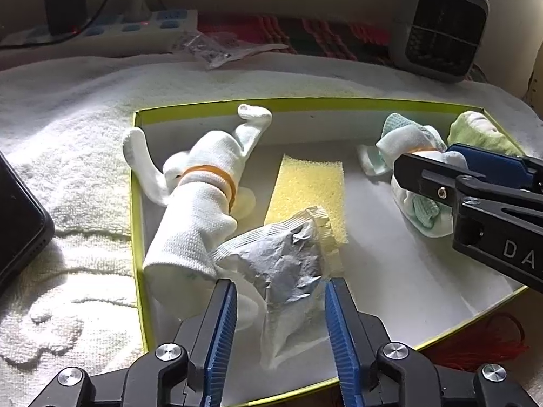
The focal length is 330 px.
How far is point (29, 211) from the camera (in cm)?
13.7
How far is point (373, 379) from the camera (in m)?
0.073
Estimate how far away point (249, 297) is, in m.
0.119
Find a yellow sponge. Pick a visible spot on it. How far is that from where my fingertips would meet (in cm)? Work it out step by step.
Where the fingertips would meet: pixel (277, 289), depth ≈ 13.1 cm
Yellow sponge: pixel (304, 184), depth ≈ 14.9 cm
Ahead = object depth - fingertip depth = 14.9 - 13.1 = 1.8 cm
Right of the fingertips ≈ 1.2 cm
Down from the fingertips ≈ -4.3 cm
Distance = √(ahead² + right² + down²) = √(1.8² + 1.2² + (-4.3)²) = 4.8 cm
